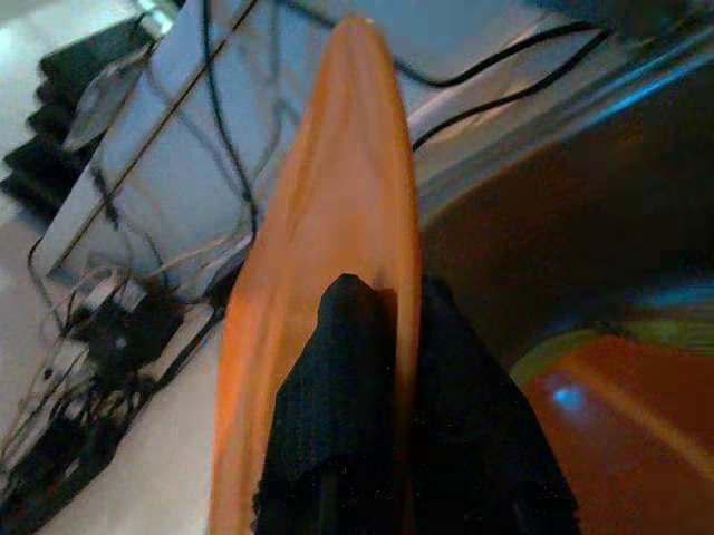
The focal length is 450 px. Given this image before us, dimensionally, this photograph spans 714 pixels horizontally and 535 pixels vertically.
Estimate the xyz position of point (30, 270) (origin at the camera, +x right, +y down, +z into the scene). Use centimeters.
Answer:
(-55.6, 1.1, 75.7)

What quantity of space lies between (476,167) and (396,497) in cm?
30.6

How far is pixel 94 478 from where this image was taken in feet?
1.640

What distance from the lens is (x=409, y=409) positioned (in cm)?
6.5

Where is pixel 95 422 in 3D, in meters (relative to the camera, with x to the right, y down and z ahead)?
(-0.315, 0.192, 0.534)

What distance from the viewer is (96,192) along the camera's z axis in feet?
1.854

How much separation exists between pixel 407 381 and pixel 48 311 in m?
0.873

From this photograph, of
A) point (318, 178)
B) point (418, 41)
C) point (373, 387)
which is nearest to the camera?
point (373, 387)

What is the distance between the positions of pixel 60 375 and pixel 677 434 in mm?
739

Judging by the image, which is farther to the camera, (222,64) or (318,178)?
(222,64)

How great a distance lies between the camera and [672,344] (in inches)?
12.44

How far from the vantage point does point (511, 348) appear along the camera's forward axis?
0.378 metres

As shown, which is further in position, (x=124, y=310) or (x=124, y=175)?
(x=124, y=310)

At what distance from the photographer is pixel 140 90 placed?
0.440 meters

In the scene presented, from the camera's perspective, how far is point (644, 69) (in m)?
0.263

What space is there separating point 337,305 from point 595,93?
11.18 inches

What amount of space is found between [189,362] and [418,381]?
52.7cm

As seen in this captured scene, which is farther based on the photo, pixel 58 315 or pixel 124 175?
pixel 58 315

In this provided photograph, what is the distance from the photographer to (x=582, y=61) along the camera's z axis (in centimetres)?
31.5

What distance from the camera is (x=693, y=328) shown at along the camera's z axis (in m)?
0.314

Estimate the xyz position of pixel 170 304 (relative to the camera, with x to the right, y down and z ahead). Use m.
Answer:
(-0.292, 0.065, 0.697)

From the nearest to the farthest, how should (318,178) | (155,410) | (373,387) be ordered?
(373,387) → (318,178) → (155,410)
